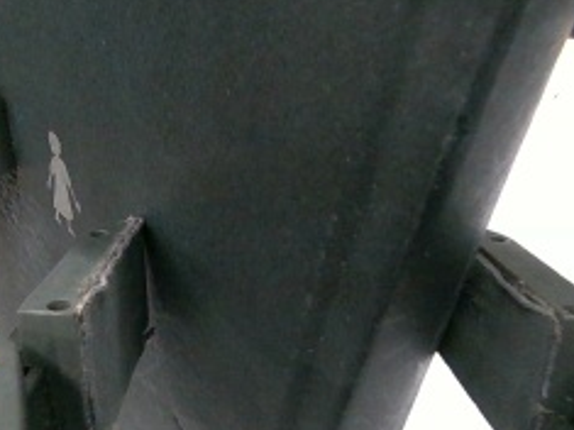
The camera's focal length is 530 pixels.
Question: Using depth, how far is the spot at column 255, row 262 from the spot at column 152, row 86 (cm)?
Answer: approx 3.0 cm

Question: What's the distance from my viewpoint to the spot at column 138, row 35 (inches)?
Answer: Around 3.0 in.

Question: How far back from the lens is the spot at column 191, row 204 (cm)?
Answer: Looks like 7.8 cm.

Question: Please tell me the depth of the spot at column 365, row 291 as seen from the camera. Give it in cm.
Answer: The spot at column 365, row 291 sits about 6.3 cm away.

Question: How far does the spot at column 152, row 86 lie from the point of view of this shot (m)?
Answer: The depth is 0.076 m.

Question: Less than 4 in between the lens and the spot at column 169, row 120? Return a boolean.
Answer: True

